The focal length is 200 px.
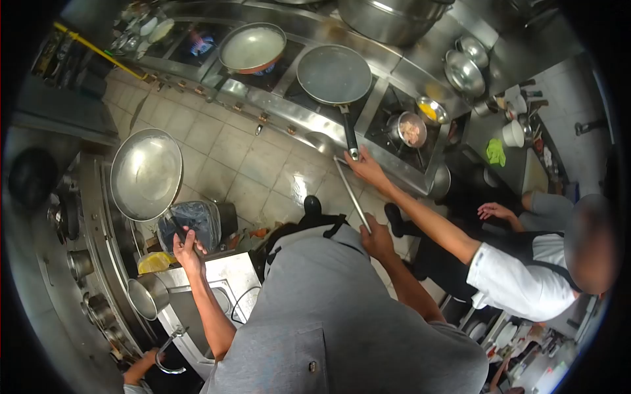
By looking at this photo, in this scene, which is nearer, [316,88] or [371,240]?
[371,240]

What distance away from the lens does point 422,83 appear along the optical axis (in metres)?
0.744

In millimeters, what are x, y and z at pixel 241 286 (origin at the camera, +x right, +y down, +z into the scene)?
(-247, 322, 640)

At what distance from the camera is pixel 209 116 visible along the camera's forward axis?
4.933 feet

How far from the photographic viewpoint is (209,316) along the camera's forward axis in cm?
37.8

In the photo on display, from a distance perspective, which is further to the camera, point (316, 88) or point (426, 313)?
point (316, 88)

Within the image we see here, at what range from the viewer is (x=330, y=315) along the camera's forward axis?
21.9 cm

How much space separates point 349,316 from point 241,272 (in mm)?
530

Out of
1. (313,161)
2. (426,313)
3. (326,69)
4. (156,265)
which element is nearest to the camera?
(426,313)

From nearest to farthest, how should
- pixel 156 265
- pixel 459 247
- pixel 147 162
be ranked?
pixel 459 247 → pixel 147 162 → pixel 156 265

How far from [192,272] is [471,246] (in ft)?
2.222

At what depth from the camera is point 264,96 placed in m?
0.729

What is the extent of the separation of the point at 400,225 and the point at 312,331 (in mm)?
1386

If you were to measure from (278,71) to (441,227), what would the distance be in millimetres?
807

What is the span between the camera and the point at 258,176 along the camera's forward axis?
1.469 meters

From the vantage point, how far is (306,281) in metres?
0.318

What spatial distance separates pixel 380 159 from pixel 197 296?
760 millimetres

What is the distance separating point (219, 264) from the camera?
0.643 meters

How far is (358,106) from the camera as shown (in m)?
0.730

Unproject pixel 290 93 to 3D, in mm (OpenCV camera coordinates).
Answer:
(-85, -413, 737)

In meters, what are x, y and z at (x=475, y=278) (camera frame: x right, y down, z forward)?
(0.397, 0.201, 0.339)

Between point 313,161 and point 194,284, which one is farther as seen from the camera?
point 313,161

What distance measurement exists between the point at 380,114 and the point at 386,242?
0.515 m
